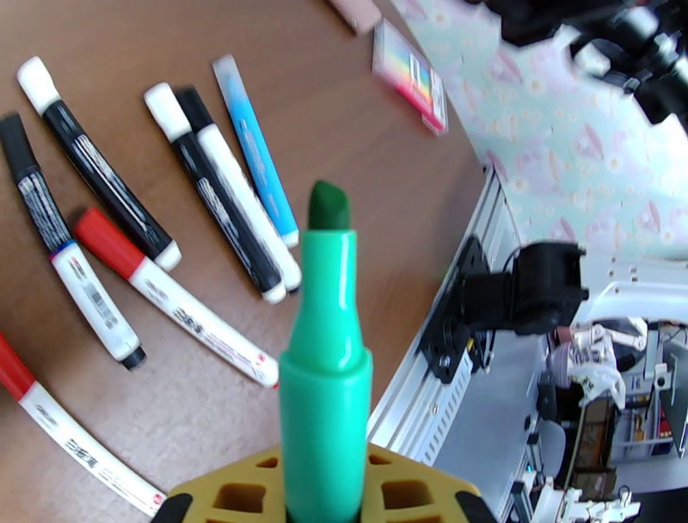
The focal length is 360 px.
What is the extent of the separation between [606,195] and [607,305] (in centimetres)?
35.1

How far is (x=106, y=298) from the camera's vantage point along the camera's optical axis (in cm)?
14.2

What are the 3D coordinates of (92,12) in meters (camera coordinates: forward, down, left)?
(0.142, -0.167, 0.150)

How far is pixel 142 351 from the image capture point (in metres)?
0.153

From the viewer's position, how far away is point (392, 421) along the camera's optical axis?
0.294 meters

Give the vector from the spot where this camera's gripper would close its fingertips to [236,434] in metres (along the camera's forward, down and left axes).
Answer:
(0.104, 0.047, 0.055)

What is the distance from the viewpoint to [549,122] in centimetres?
46.5

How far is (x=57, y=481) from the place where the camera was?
0.115m

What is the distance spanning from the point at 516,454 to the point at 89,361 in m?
0.695

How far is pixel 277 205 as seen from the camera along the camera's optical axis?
0.220 meters

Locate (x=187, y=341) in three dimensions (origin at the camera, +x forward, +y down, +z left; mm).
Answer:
(183, 37, 74)

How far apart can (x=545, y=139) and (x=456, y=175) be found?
224mm

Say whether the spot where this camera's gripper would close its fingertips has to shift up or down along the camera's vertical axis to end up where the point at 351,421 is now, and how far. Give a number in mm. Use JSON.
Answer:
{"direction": "up", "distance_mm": 27}

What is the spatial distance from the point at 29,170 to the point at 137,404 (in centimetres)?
12.8

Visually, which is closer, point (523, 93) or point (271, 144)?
point (271, 144)

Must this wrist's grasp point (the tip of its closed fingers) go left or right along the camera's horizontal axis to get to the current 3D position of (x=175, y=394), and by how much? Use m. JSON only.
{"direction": "left", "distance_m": 0.083}

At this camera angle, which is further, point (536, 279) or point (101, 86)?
point (536, 279)

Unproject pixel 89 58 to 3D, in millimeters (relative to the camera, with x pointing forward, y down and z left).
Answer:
(147, -126, 140)

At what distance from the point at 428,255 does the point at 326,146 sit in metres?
0.158

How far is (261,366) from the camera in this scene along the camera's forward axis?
195 mm

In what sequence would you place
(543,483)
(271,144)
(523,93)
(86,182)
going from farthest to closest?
(543,483) > (523,93) > (271,144) > (86,182)

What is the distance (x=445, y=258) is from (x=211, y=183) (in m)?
0.281

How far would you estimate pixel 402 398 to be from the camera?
0.999 feet

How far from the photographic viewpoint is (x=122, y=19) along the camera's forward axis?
0.520 ft

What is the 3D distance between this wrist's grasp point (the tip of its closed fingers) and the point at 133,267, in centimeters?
12.4

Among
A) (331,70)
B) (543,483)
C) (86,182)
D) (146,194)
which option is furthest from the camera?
(543,483)

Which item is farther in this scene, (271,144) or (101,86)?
(271,144)
